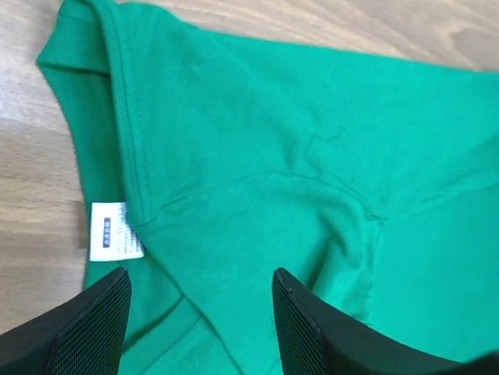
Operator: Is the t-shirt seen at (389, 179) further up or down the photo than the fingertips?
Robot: In the photo, the t-shirt seen at (389, 179) appears further up.
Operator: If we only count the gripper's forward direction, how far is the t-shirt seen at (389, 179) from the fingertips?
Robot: About 14.5 centimeters, forward only.
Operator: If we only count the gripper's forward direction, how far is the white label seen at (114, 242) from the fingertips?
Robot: About 4.8 centimeters, forward only.
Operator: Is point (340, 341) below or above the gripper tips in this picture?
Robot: In the picture, point (340, 341) is below the gripper tips.
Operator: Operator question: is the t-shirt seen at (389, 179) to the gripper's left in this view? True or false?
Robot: False.
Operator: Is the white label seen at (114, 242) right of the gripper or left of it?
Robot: Looks like left.
